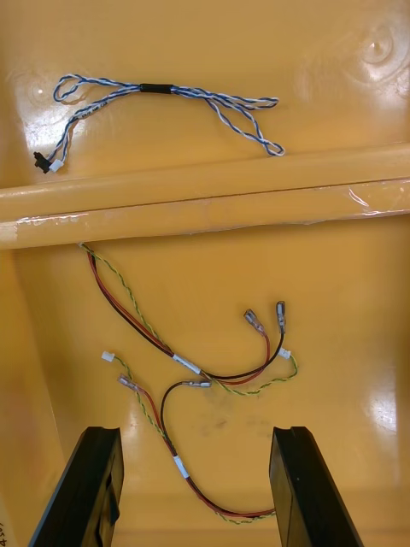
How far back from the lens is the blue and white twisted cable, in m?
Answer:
Approx. 0.212 m
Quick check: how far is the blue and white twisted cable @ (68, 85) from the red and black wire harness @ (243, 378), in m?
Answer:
Approx. 0.233 m
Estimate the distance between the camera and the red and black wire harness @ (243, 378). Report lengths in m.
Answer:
Approx. 0.252 m
